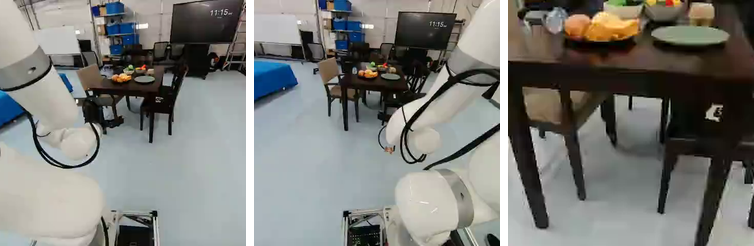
**Question:** I'm trying to tell which is farther from the camera, the food at pixel (606,29) or pixel (561,154).
**Answer:** Pixel (561,154).

**Question:** Camera-to-dark wooden table at pixel (619,79) range? A rough figure will do.
**Answer:** 0.78 m.

**Question:** Find the distance between pixel (540,75) and the camera. A rough figure will do.
**Answer:** 0.82 m.

**Question:** Tell me the distance between the camera and the plate at pixel (691,36). A rough figure will do.
**Answer:** 1.04 m.

**Question:** Which has more distance from the camera: pixel (638,90) or pixel (613,45)?
**Answer:** Pixel (613,45).

